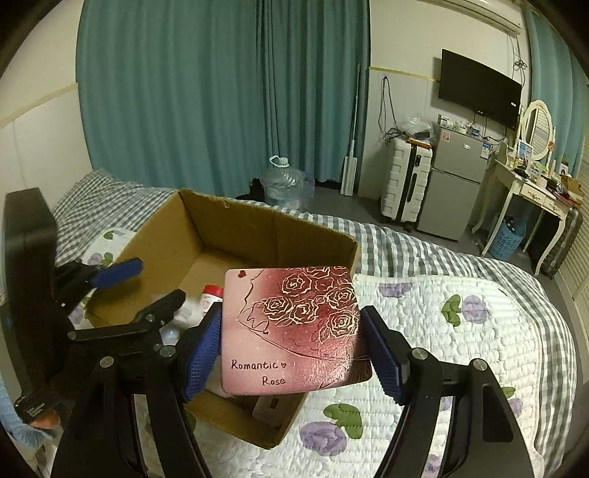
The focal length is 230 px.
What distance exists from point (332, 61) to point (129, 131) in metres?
1.611

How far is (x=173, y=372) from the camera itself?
2.47 inches

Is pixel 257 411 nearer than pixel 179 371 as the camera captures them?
No

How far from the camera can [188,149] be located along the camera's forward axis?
1.214 m

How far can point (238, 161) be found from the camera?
173.2cm

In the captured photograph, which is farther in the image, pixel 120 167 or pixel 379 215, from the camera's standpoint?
pixel 379 215

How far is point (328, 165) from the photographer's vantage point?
200.2 centimetres

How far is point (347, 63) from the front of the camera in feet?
4.453

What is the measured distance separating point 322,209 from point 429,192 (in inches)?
34.04

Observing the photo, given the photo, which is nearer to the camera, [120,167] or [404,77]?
[120,167]

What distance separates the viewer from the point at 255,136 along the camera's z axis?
6.090ft

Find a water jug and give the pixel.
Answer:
[284,184]

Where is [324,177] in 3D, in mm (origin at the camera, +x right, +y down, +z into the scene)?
(290, -657, 2074)

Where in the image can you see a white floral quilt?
(442, 331)

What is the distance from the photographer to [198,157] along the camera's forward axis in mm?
1314

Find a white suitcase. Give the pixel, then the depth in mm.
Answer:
[405,184], 1364 mm

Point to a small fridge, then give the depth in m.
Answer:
(457, 184), 1.210 m

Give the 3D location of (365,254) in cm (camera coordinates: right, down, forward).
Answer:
(10.5, 1.1, 32.3)

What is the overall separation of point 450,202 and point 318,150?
1211 mm

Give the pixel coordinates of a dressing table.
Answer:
(530, 191)

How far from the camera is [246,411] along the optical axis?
17.1cm

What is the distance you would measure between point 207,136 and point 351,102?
1.188m
